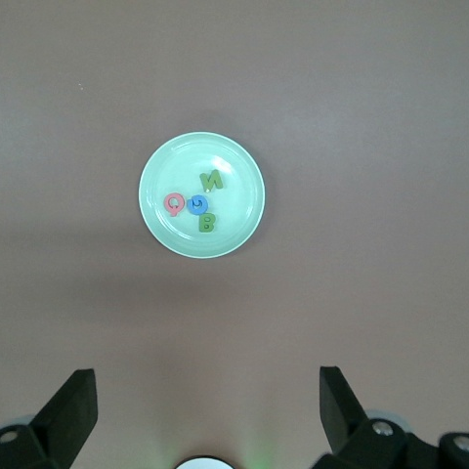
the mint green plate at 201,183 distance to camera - 61.3 cm
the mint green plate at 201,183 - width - 19.8 cm
